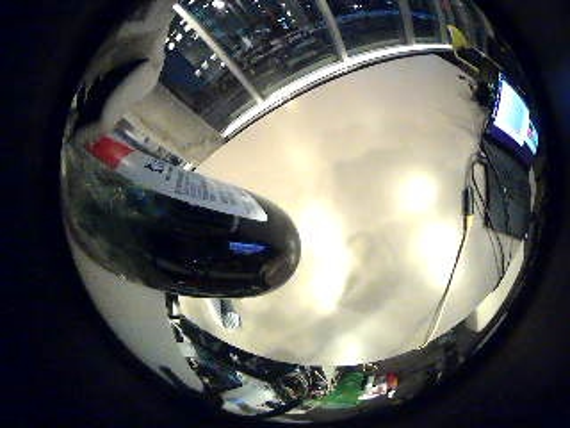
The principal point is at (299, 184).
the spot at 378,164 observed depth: 29.3 centimetres
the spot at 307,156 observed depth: 39.6 centimetres
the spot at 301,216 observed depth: 32.1 centimetres
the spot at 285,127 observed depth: 50.0 centimetres
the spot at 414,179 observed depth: 24.1 centimetres
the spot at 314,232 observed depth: 29.0 centimetres
